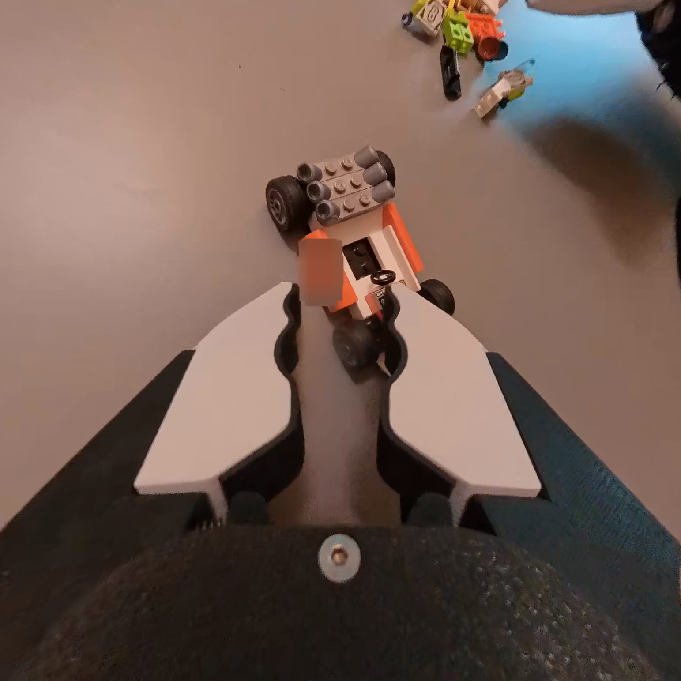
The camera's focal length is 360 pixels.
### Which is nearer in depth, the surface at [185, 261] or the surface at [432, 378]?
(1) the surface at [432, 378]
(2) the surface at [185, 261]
(1) the surface at [432, 378]

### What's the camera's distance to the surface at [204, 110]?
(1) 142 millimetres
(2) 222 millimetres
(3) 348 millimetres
(1) 142 millimetres

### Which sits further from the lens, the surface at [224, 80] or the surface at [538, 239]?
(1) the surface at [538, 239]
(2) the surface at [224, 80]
(1) the surface at [538, 239]

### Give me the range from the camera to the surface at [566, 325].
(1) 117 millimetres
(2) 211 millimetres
(2) 211 millimetres

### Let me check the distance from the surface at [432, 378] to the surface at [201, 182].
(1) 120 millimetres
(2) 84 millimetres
(1) 120 millimetres

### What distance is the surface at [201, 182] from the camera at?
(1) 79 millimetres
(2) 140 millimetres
(2) 140 millimetres

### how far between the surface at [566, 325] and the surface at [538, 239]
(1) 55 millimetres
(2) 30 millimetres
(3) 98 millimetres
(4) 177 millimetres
(1) 55 millimetres

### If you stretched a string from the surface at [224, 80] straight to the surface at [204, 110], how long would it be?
19 millimetres

